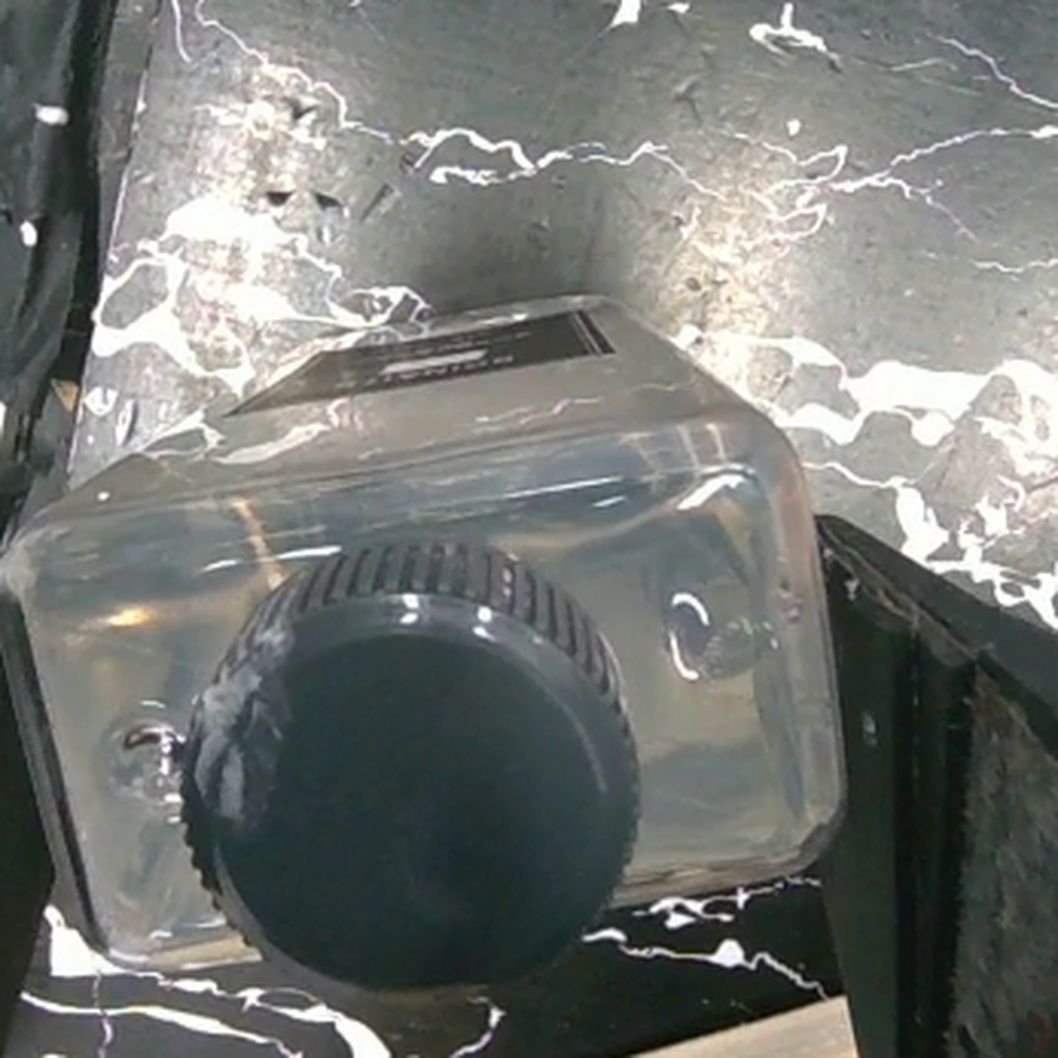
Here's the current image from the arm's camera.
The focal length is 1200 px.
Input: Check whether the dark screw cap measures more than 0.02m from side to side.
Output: Yes.
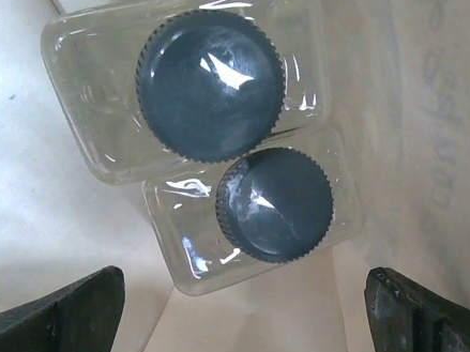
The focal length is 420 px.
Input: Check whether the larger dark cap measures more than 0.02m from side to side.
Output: Yes.
